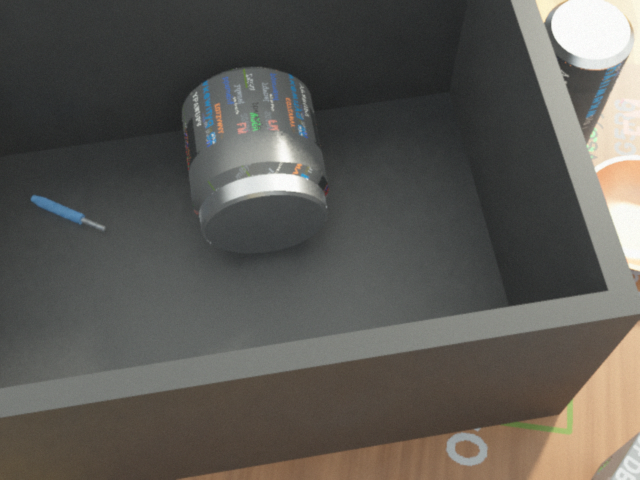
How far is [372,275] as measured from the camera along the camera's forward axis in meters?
0.60

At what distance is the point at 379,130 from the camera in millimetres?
654

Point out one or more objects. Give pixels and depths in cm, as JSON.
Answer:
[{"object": "jar", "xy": [254, 160], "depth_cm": 54.1}]

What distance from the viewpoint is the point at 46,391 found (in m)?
0.40

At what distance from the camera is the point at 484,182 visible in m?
0.61

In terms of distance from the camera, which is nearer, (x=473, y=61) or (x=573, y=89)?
(x=573, y=89)

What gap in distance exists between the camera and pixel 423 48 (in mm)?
616

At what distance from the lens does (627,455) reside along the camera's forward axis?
1.547ft

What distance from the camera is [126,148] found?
2.128 feet

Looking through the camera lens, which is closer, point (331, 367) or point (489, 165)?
point (331, 367)

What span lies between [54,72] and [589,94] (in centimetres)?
33.1

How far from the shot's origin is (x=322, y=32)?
58.4 cm

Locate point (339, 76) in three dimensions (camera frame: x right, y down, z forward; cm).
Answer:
(1.4, -11.3, 62.9)

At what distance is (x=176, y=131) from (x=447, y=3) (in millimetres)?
213

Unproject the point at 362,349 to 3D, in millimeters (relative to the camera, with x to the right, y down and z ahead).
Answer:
(19, 49, 404)

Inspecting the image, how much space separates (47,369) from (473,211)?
30.0 centimetres

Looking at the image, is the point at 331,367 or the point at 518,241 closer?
the point at 331,367

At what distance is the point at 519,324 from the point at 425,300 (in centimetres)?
18.7
